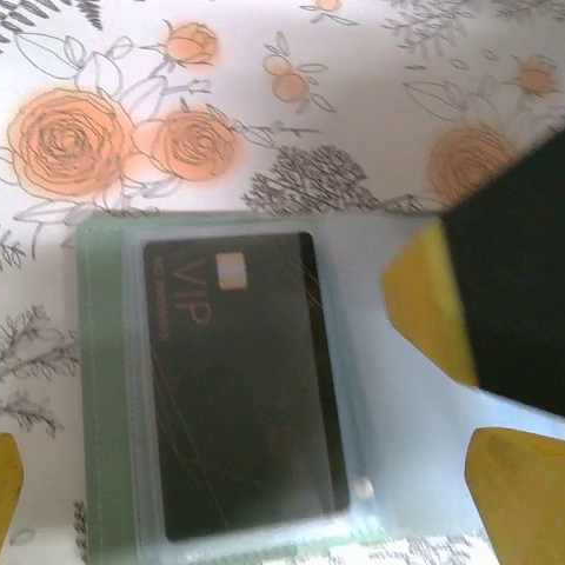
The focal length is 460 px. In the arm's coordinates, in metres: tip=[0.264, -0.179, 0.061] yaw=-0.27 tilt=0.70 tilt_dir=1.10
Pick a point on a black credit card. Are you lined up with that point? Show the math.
Black credit card: at (240, 389)
Spot straight below the gripper: (223, 434)
Offset right in the image ~ 0.005 m
Offset up in the image ~ 0.013 m
Image right, in the arm's axes = (cos(yaw), sin(yaw)) = (cos(-0.27), sin(-0.27)) = (0.964, -0.267)
Image up, in the arm's axes = (-sin(yaw), cos(yaw)) = (0.267, 0.964)
Move = offset right * image right + offset up * image up = 0.005 * (0.964, -0.267) + 0.013 * (0.267, 0.964) = (0.008, 0.011) m
Target = tip + move = (0.264, -0.179) + (0.008, 0.011) = (0.272, -0.168) m
Length of the move = sqrt(0.008**2 + 0.011**2) = 0.014 m
Lined up (within 0.02 m)? 0.014 < 0.02, so yes
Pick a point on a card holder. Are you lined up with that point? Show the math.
Card holder: at (99, 389)
Spot straight below the gripper: (223, 434)
Offset right in the image ~ -0.036 m
Offset up in the image ~ 0.014 m
Image right, in the arm's axes = (cos(yaw), sin(yaw)) = (cos(-0.27), sin(-0.27)) = (0.964, -0.267)
Image up, in the arm's axes = (-sin(yaw), cos(yaw)) = (0.267, 0.964)
Move = offset right * image right + offset up * image up = -0.036 * (0.964, -0.267) + 0.014 * (0.267, 0.964) = (-0.031, 0.023) m
Target = tip + move = (0.264, -0.179) + (-0.031, 0.023) = (0.233, -0.156) m
Length of the move = sqrt((-0.031)**2 + 0.023**2) = 0.039 m
Lined up (within 0.02 m)? 0.039 >= 0.02, so no
